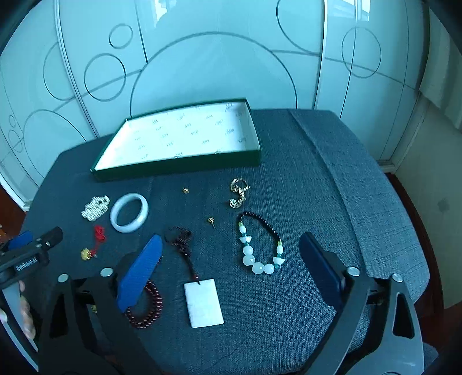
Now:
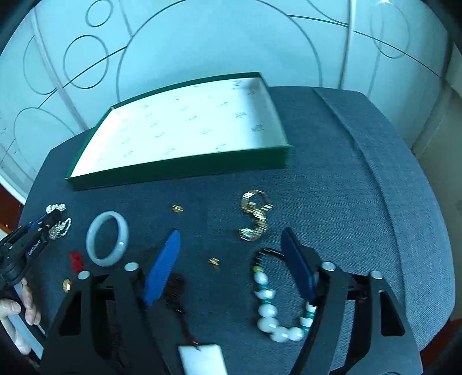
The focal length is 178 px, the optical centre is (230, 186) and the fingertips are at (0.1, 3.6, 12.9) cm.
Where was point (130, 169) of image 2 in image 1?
[146, 165]
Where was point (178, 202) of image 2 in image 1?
[185, 186]
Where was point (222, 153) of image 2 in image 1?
[216, 154]
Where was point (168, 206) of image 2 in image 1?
[178, 189]
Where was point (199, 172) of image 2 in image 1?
[200, 167]
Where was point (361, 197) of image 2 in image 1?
[316, 183]
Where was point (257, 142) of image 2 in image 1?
[241, 149]
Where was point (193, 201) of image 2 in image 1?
[196, 186]
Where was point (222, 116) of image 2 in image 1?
[217, 131]
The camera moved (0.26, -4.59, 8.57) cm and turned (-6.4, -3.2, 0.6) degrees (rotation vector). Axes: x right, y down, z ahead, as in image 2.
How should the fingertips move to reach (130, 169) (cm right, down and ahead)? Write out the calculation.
Match in image 1: (146, 165)
Lens distortion: too large to triangulate
Estimated depth: about 18.2 cm
Right of the camera: about -11.7 cm
Down from the camera: about -2.0 cm
From the fingertips = (right, down, depth) - fingertips = (-11.7, -2.0, 18.2) - (0.1, 3.6, 12.9) = (-11.8, -5.6, 5.3) cm
Between the fingers? no
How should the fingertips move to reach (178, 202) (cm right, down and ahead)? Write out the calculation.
Match in image 1: (185, 186)
Lens distortion: small
With the camera's turn undone = (185, 186) rotated by (6.4, 3.2, -0.6) degrees = (195, 167)
Shift in y = 167 - 202 = -35 px
Pixels from centre = 167 - 186 = -19 px
Depth = (focal length * move down - pixels from centre * move ahead) / shift = (178 * (-4.59) - (-19) * 8.57) / (-35) = (-817.02 - (-162.83)) / (-35) = -654.19 / (-35) = 18.7 cm
Right of the camera: about -5.7 cm
Down from the camera: about 1.7 cm
From the fingertips = (right, down, depth) - fingertips = (-5.7, 1.7, 18.7) - (0.1, 3.6, 12.9) = (-5.8, -1.9, 5.8) cm
Between the fingers? no
